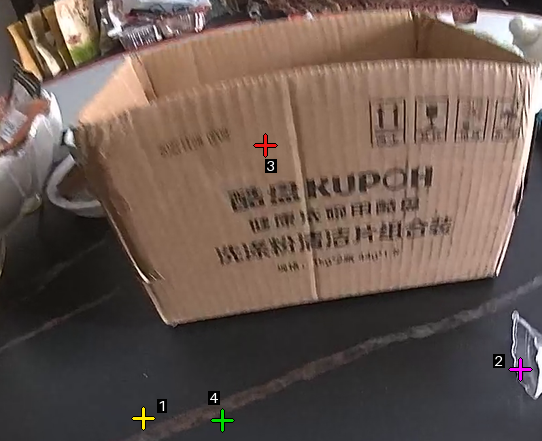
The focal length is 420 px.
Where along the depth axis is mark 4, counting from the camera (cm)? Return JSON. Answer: {"answer_cm": 21.6}
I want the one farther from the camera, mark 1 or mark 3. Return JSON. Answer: {"answer": "mark 1"}
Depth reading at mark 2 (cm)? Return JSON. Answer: {"answer_cm": 20.7}
